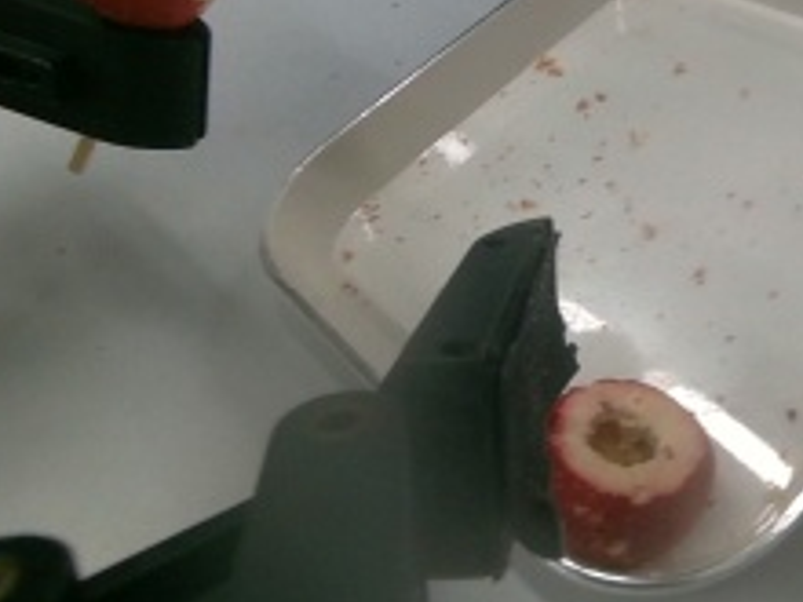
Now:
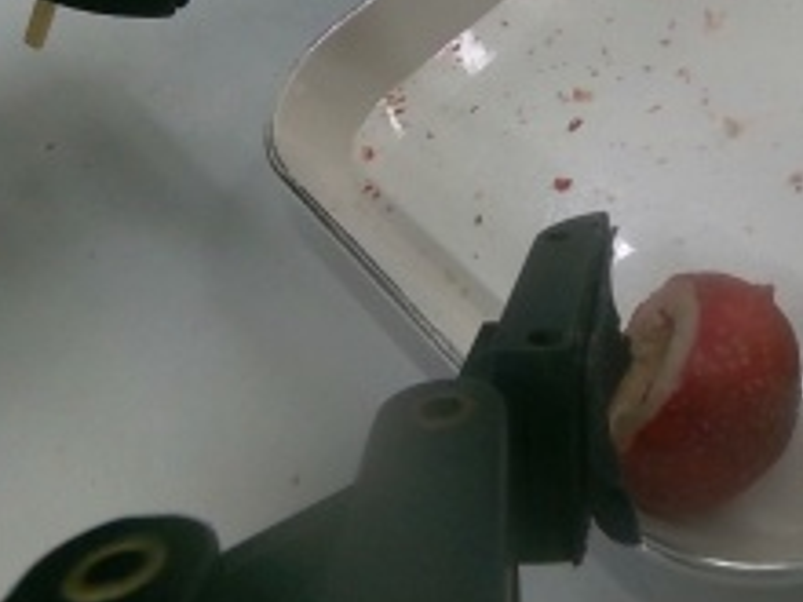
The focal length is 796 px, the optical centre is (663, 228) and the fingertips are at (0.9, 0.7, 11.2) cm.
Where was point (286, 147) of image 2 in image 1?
[277, 250]
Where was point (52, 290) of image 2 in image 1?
[64, 378]
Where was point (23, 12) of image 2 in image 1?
[70, 147]
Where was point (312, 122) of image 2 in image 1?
[299, 228]
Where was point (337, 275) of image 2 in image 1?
[319, 361]
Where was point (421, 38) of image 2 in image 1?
[394, 154]
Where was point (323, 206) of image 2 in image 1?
[307, 301]
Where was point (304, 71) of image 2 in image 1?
[295, 183]
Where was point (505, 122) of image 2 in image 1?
[463, 228]
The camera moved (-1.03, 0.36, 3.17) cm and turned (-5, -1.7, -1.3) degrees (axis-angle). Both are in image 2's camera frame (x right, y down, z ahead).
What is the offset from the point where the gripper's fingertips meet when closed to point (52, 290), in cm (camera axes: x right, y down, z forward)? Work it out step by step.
Same point in image 1: (64, 378)
Lens distortion: small
With the camera's turn undone = (64, 378) rotated by (5, 1.7, 1.3) degrees = (104, 292)
Disparity in x = 104 - 52 = 52 px
Pixels from centre = 104 - 663 = -559 px
Depth = (focal length × move right - pixels from centre × move ahead) / disparity = (796 × (-1.03) - (-559) × 3.17) / 52 = (-819.88 - (-1772.03)) / 52 = 952.15 / 52 = 18.3 cm
Right of the camera ≈ -14.2 cm
Down from the camera ≈ 1.4 cm
From the fingertips = (right, down, depth) - fingertips = (-14.2, 1.4, 18.3) - (0.9, 0.7, 11.2) = (-15.1, 0.7, 7.1) cm
If I closed now, would that point be between the fingertips? no
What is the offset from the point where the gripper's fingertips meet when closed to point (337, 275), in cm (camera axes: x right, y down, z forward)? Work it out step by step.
Same point in image 1: (319, 361)
Lens distortion: small
With the camera's turn undone = (319, 361) rotated by (5, 1.7, 1.3) degrees = (348, 282)
Disparity in x = 348 - 337 = 11 px
Pixels from centre = 348 - 663 = -315 px
Depth = (focal length × move right - pixels from centre × move ahead) / disparity = (796 × (-1.03) - (-315) × 3.17) / 11 = (-819.88 - (-998.55)) / 11 = 178.67 / 11 = 16.2 cm
Right of the camera = (x - centre x) × depth / focal length = (337 - 663) × 16.2 / 796 = -6.6 cm
Down from the camera = (y - centre y) × depth / focal length = (275 - 228) × 16.2 / 796 = 1.0 cm
From the fingertips = (right, down, depth) - fingertips = (-6.6, 1.0, 16.2) - (0.9, 0.7, 11.2) = (-7.5, 0.3, 5.0) cm
If I closed now, would that point be between the fingertips? no
